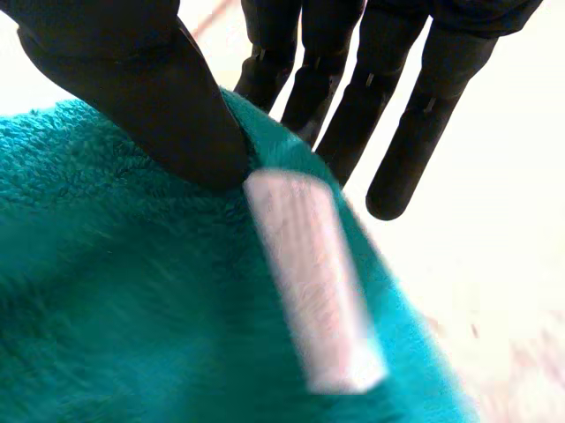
Tell me the distance from the camera to the surface at (468,267). I need it in mm. Answer in a sentence.
It's 645 mm away.
The surface at (461,279) is how far from the camera in mm? Tell me briefly.
Somewhere near 640 mm.
Give me the range from the camera to the surface at (534,245). I need it in mm. Tell me briefly.
Looks like 653 mm.
The surface at (460,252) closer than 500 mm to the lens? True or false?
False
What depth would a depth sensor at the camera report for the surface at (519,275) in mm? Tell me briefly.
Depth: 628 mm.
how far is the surface at (519,275) from the surface at (532,278) in real life
I need it in mm. Tell me briefly.
Straight line: 29 mm.
